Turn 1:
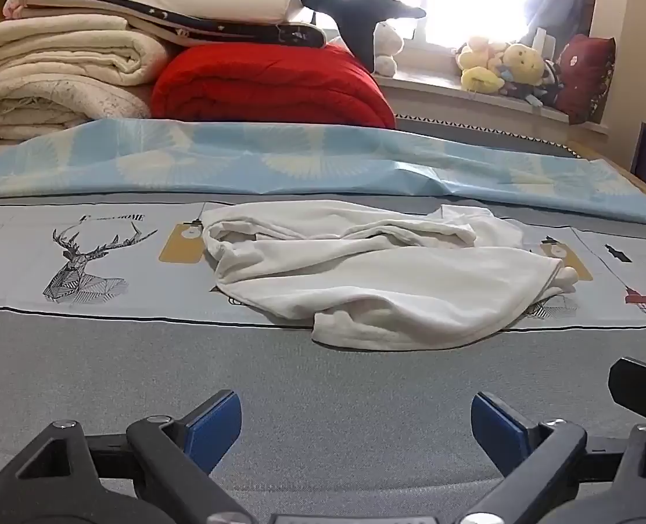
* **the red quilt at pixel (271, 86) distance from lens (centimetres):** 91.2
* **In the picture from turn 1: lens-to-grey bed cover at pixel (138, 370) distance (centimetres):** 39.6
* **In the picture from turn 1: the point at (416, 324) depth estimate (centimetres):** 44.8
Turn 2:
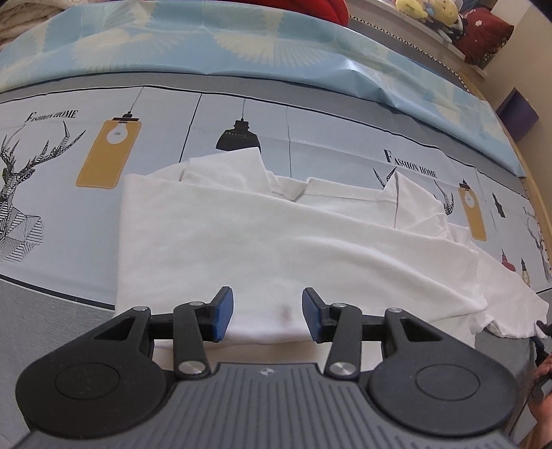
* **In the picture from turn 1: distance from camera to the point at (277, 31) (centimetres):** 95.9
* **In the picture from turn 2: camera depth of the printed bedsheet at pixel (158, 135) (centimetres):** 29.7
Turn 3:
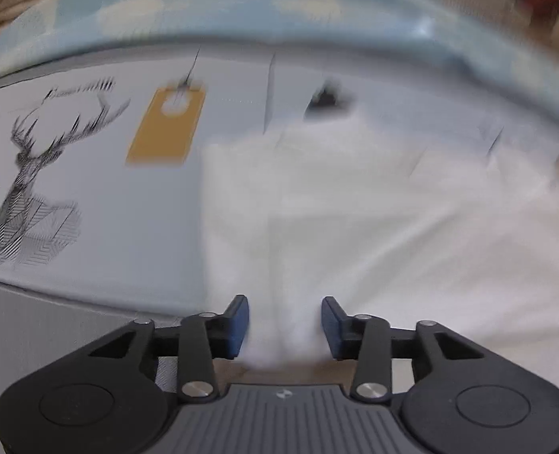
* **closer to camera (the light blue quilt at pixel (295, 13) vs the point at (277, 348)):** point at (277, 348)
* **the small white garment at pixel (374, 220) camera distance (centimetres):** 22.3
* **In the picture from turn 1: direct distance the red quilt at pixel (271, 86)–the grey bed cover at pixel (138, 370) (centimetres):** 72.1
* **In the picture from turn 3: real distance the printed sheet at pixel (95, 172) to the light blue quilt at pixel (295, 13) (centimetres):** 39.3
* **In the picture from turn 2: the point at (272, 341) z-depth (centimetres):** 21.2
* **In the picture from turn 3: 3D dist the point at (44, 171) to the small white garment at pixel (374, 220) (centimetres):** 32.1
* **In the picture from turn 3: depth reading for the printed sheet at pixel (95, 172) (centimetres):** 23.6
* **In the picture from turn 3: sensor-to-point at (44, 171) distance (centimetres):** 23.2
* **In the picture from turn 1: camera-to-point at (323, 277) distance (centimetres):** 54.3
